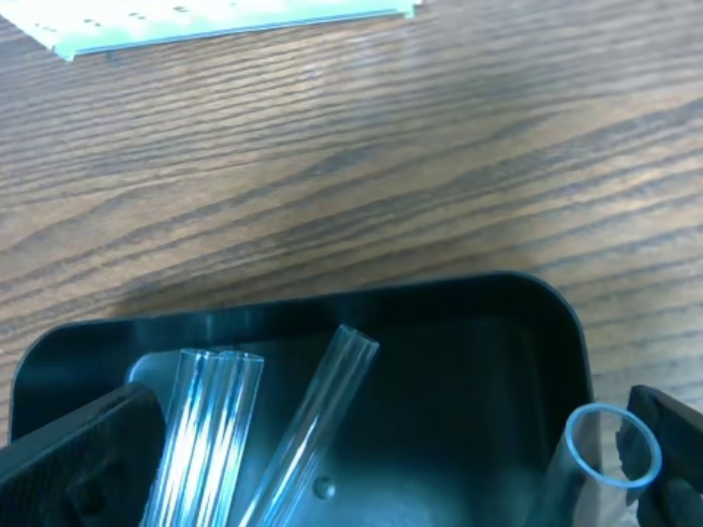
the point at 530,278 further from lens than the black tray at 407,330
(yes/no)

no

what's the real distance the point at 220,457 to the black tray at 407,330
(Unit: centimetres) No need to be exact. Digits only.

9

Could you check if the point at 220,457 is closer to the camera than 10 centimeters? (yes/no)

no

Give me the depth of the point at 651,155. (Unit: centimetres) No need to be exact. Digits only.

17

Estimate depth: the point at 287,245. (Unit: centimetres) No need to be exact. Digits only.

20

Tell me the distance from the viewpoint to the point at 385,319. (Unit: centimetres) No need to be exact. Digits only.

17

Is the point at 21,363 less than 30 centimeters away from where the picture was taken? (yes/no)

yes

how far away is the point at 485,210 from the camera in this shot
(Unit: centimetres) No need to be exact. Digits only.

19

